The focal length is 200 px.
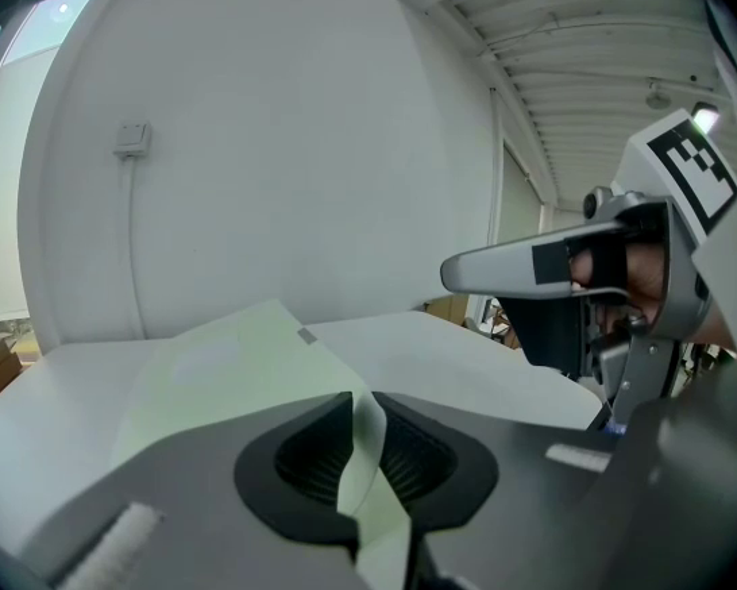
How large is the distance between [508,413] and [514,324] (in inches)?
10.05

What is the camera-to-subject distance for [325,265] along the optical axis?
64.2cm

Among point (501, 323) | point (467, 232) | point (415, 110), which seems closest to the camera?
point (415, 110)

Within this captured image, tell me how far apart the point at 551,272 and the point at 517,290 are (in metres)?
0.020

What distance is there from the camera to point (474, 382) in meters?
0.353

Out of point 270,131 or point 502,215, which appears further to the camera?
point 502,215

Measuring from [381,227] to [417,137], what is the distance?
469mm

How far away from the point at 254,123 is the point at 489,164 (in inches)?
59.62

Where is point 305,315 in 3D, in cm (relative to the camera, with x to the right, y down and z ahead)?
(-20.2, 6.6, 63.5)

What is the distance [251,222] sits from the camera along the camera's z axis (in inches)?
18.86

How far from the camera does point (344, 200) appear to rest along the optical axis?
2.051ft

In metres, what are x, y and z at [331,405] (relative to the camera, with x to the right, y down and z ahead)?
(-0.018, 0.054, 0.090)

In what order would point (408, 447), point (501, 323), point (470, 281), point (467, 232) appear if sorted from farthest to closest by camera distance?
1. point (501, 323)
2. point (467, 232)
3. point (470, 281)
4. point (408, 447)

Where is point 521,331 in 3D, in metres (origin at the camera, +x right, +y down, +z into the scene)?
(0.110, 0.026, 0.125)

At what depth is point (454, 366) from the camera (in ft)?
1.333

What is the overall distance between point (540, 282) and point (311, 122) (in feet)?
2.303

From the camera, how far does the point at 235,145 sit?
0.395m

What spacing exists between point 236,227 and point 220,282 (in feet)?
0.502

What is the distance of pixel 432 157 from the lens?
83.0cm

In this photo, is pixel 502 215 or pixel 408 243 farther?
pixel 502 215

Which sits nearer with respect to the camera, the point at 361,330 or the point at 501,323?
the point at 361,330

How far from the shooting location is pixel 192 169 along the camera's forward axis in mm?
352

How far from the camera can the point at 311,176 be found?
540 millimetres
